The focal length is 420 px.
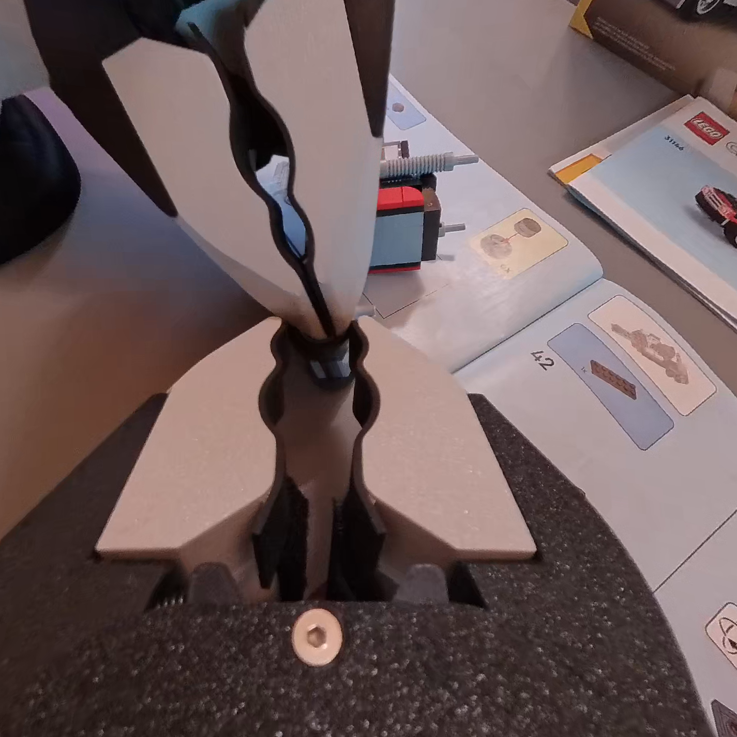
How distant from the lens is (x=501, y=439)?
3.46 inches

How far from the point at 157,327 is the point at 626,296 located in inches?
8.53

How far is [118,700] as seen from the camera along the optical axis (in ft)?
0.144

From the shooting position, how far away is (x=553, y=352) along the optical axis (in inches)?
7.60

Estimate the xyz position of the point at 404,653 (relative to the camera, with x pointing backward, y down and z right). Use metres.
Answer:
(-0.051, 0.033, 0.004)

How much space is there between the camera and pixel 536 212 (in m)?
0.225

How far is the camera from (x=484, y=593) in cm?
6.2

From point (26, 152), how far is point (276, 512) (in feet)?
0.737

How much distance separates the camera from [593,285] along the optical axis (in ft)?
0.686

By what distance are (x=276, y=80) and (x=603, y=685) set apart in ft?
0.423

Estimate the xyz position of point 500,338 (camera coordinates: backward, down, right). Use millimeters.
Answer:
(-194, -14, 58)

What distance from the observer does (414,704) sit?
0.047 meters

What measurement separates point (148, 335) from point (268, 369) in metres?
0.103

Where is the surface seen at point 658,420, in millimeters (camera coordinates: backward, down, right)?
(-188, 21, 118)

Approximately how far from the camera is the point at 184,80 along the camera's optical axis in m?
0.098

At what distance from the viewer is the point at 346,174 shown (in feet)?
0.354

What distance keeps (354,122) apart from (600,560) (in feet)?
0.347

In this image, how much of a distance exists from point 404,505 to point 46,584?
5.4cm
